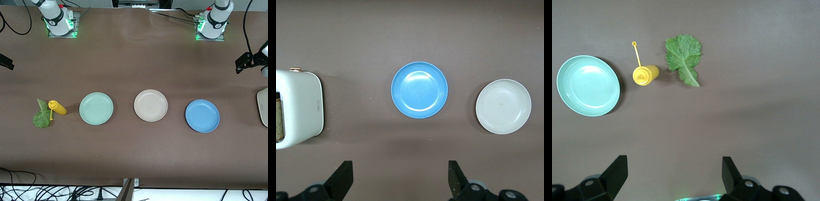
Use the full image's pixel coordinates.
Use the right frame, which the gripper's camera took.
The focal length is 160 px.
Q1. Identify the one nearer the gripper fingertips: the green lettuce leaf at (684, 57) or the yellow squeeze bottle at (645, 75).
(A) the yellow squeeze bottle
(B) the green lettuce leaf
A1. (A)

